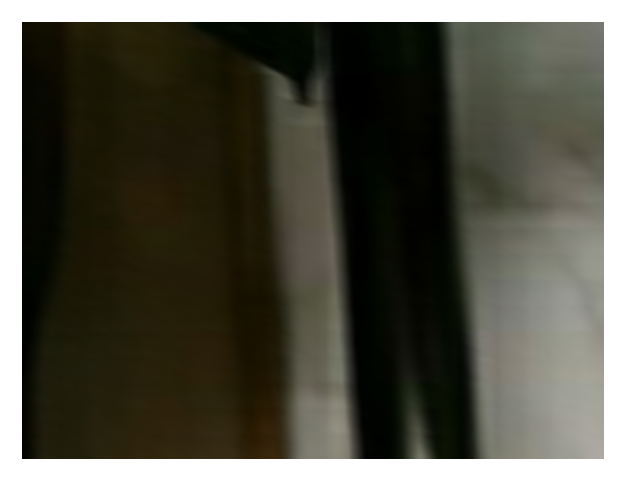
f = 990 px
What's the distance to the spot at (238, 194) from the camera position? 0.239 m
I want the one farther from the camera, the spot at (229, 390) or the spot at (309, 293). the spot at (309, 293)
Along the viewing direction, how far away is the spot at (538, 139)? 0.243 m
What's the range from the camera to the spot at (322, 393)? 0.250 m
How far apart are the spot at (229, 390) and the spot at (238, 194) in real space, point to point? 0.048 m
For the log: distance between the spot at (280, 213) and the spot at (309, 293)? 0.022 m
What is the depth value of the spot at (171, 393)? 0.192 m
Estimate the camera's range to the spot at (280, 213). 0.259 m
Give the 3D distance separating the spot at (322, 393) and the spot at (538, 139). 0.083 m
